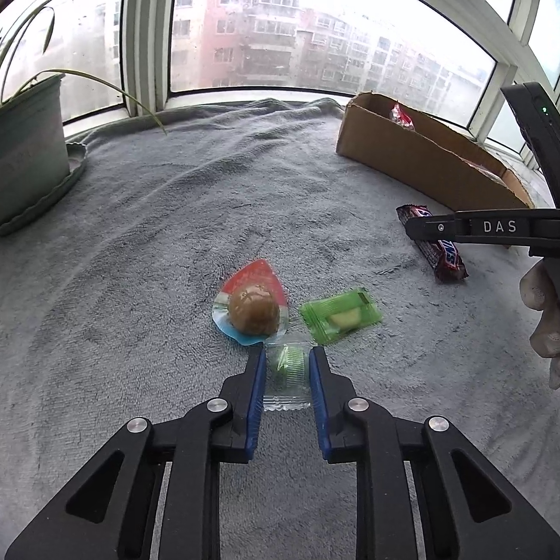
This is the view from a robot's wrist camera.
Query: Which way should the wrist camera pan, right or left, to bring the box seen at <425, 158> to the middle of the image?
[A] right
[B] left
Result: A
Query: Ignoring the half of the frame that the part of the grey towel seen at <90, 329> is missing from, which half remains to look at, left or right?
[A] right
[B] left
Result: B
